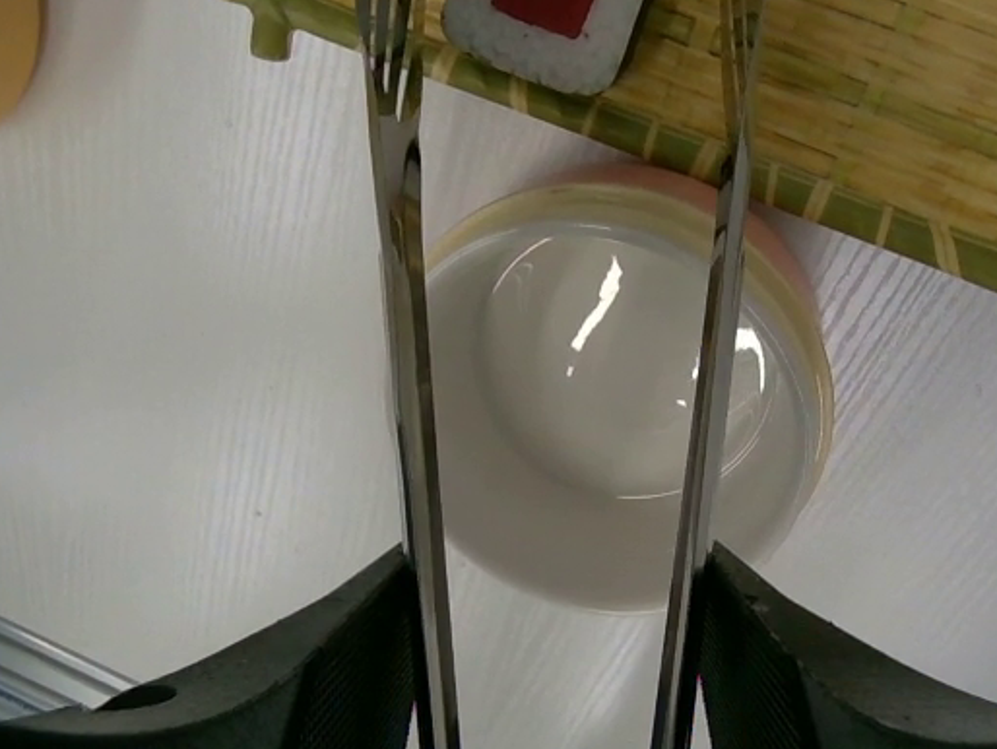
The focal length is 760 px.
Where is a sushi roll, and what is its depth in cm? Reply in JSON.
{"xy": [557, 26], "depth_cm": 16.2}
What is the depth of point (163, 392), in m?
0.289
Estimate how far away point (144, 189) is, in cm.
24.5
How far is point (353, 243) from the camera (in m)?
0.237
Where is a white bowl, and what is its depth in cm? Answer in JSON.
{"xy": [569, 288], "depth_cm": 21.4}
